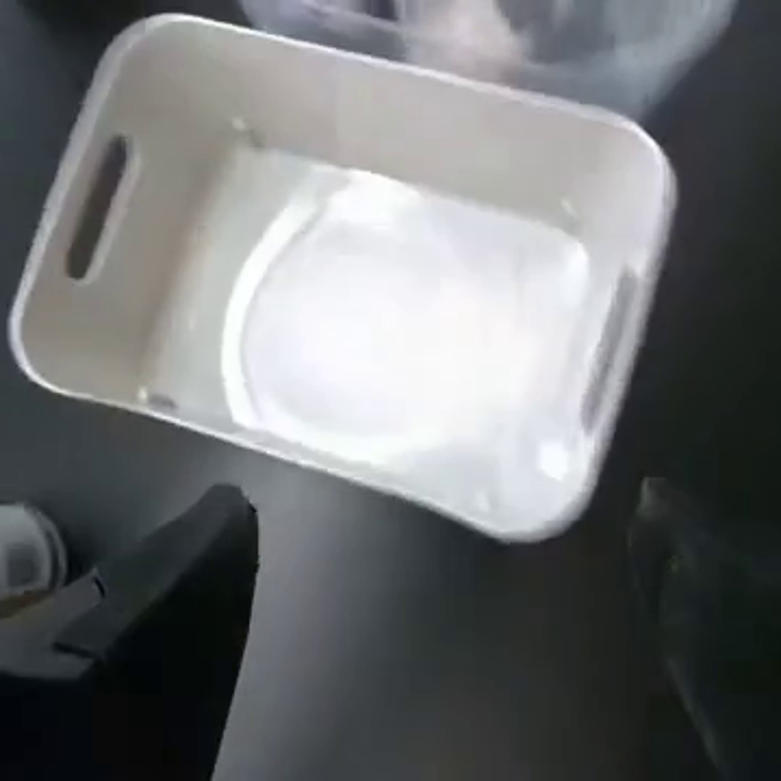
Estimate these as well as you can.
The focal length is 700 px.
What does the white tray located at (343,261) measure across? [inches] approx. 8 inches
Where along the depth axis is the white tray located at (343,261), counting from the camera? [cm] approx. 31 centimetres
